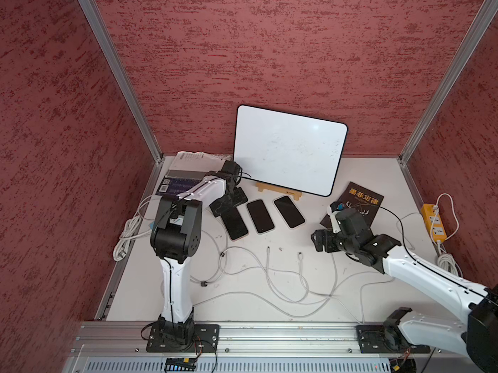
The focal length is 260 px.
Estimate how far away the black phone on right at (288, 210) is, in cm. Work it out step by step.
Edge pixels: (278, 196), (299, 225)
Actual span ≈ 15.0 cm
Span in pixels = sqrt((299 - 278)^2 + (225 - 196)^2) = 36 px
Depth = focal length * actual span / span in pixels = 260 * 15.0 / 36 = 108.3 cm
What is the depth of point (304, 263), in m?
0.91
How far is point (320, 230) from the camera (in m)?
0.77
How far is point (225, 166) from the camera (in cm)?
86.5
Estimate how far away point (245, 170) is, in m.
1.02
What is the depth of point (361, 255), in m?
0.62
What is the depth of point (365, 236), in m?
0.66
